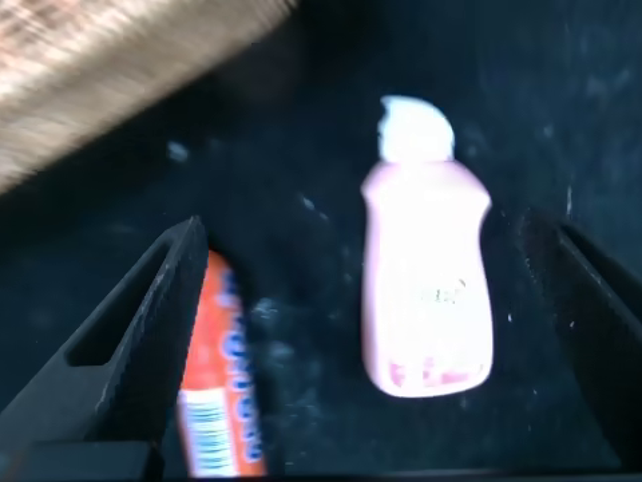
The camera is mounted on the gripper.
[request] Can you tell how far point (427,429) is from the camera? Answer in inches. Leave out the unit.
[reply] 8.1
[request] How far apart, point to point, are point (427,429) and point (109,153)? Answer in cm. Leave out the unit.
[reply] 18.7
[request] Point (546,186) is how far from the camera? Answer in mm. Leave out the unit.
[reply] 198
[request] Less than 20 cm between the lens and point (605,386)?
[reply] yes
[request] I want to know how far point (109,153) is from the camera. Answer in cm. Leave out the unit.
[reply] 17.2
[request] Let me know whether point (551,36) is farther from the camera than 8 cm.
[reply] yes
